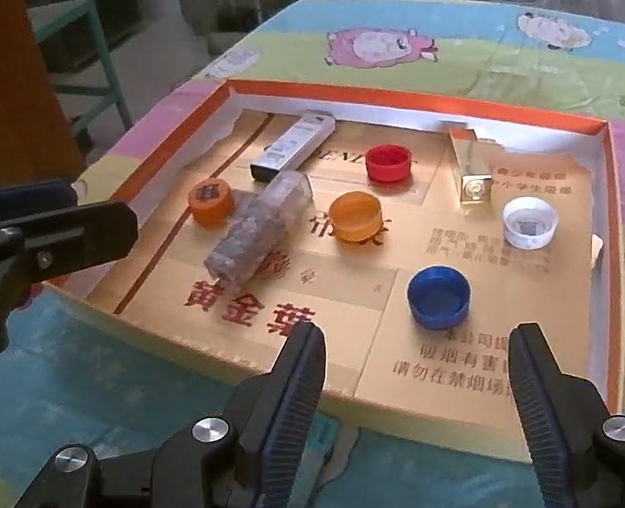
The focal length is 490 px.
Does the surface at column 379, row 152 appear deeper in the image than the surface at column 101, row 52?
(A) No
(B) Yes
A
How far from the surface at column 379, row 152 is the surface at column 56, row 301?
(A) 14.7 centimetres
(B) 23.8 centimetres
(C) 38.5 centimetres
B
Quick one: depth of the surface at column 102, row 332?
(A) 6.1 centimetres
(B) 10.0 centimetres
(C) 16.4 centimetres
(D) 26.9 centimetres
D
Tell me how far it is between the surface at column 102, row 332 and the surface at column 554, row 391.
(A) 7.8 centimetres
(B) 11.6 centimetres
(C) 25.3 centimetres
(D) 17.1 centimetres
C
